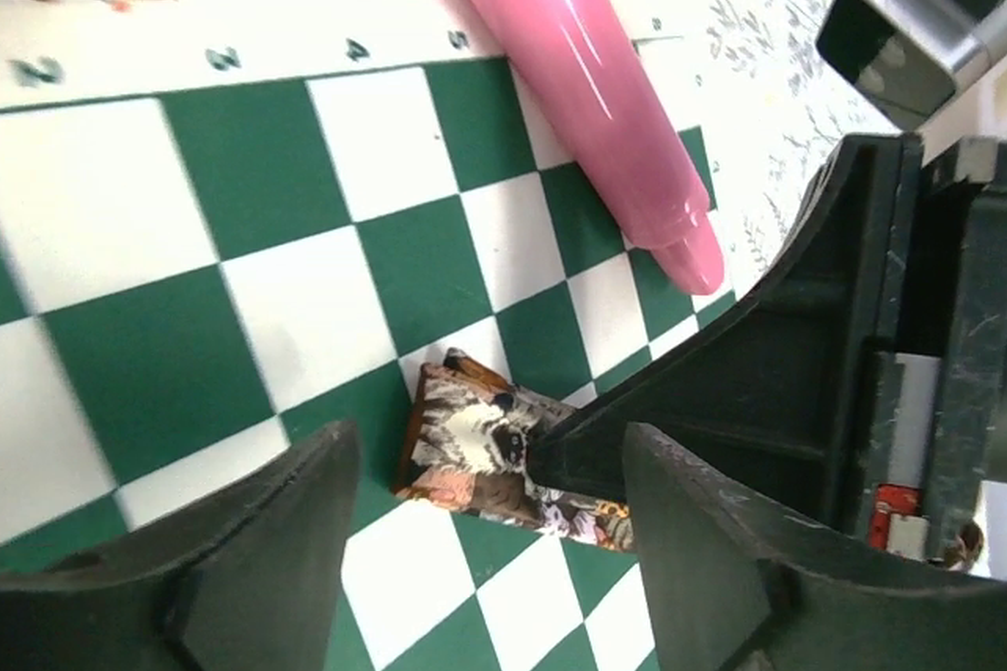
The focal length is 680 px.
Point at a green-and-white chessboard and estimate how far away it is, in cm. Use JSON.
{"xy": [183, 216], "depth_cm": 14.5}
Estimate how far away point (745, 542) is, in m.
0.081
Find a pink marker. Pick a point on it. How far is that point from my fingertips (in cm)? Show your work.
Where the fingertips would meet: pixel (488, 438), depth ≈ 14.9 cm
Pink marker: pixel (542, 7), depth ≈ 18.7 cm
Forward = object depth - fingertip depth = 18.7 - 14.9 = 3.8 cm
Right of the fingertips ≈ 1.5 cm
Down from the fingertips ≈ -11.5 cm
Distance = sqrt(forward^2 + right^2 + down^2) = sqrt(3.8^2 + 1.5^2 + (-11.5)^2) = 12.2 cm
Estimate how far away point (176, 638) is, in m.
0.066
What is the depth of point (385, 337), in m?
0.180
